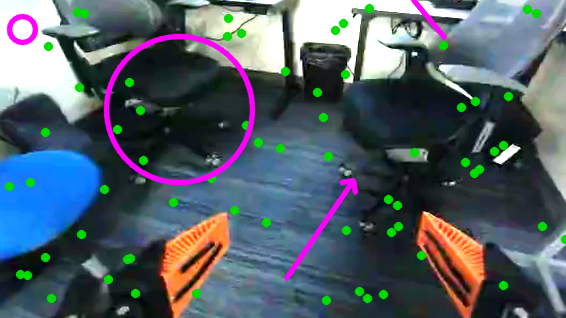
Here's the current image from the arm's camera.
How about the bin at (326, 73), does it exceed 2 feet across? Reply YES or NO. NO
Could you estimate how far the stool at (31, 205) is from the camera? 1.8 feet
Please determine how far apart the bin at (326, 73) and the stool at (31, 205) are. 5.7 feet
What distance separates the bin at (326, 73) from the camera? 6.4 feet
